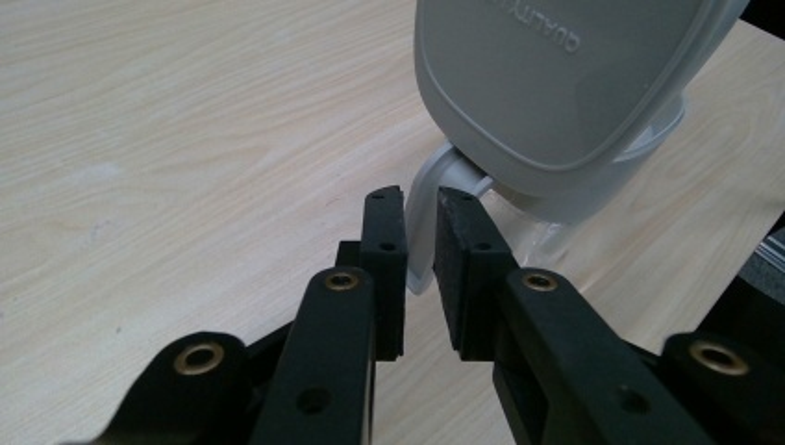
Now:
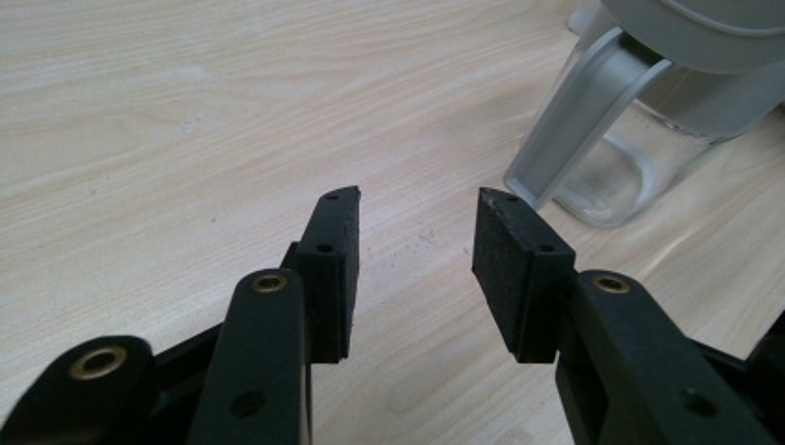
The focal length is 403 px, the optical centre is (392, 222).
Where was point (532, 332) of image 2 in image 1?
on the gripper
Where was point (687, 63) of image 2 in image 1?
[505, 182]
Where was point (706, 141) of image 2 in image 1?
[561, 224]
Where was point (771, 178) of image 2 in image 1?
[681, 209]
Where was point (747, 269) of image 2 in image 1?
[646, 314]
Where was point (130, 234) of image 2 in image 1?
[35, 356]
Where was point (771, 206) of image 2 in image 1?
[677, 240]
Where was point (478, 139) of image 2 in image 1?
hidden
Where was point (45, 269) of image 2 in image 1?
out of view
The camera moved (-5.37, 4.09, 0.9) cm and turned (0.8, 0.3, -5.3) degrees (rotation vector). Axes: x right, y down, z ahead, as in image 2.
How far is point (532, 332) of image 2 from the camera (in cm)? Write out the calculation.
Match in image 1: it moves with the camera, so can't triangulate
Estimated depth ~ 8.4 cm
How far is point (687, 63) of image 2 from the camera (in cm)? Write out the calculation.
Match in image 1: (505, 182)
Lens distortion: small
Corrected for the turn = (505, 182) rotated by (-0.8, -0.3, 5.3) degrees = (506, 198)
Disparity in x = 506 - 687 = -181 px
Pixels from centre = 506 - 392 = 114 px
Depth = (focal length * move right - pixels from centre * move ahead) / disparity = (403 * (-5.37) - 114 * 0.9) / (-181) = (-2164.11 - 102.6) / (-181) = -2266.71 / (-181) = 12.5 cm
